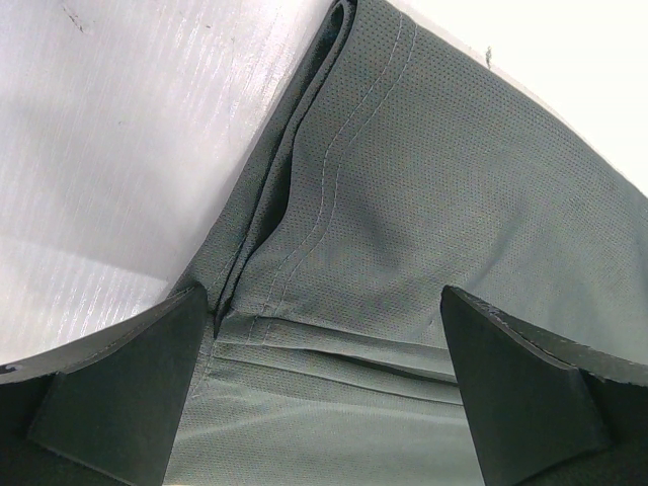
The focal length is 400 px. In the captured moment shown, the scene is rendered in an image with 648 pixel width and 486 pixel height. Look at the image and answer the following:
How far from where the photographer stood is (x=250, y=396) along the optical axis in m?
0.18

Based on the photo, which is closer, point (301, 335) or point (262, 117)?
point (262, 117)

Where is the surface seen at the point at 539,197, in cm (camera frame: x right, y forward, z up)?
(9.4, 17.4, 2.3)

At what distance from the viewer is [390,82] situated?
5.23 inches

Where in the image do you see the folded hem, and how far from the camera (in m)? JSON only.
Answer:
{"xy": [334, 344], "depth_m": 0.178}

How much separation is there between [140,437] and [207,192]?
7.5cm

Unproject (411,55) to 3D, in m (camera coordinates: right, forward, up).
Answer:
(0.028, 0.131, 0.064)

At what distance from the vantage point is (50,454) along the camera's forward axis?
6.7 cm

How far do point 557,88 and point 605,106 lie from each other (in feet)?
0.09

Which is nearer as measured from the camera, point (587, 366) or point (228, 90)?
point (587, 366)

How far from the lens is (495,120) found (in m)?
0.15

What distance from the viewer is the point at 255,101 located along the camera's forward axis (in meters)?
0.12

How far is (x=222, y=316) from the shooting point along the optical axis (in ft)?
0.50

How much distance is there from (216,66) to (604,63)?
14.7cm

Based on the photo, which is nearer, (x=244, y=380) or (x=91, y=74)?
(x=91, y=74)

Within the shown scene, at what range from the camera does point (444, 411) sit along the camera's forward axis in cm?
22.3

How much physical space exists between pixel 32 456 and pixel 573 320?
0.795ft

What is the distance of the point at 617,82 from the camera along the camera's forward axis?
6.22 inches
